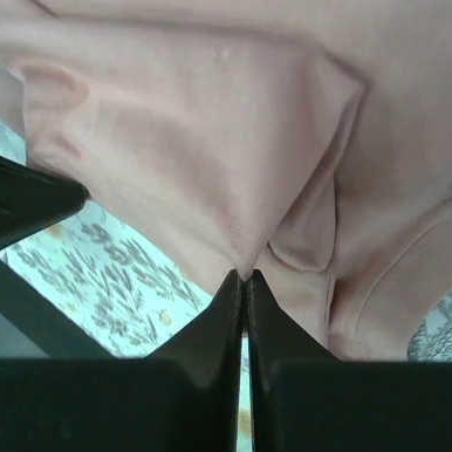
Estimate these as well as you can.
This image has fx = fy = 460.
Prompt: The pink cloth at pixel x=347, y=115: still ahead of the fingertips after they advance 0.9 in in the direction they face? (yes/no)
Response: yes

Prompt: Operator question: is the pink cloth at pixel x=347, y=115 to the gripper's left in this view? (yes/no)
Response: no

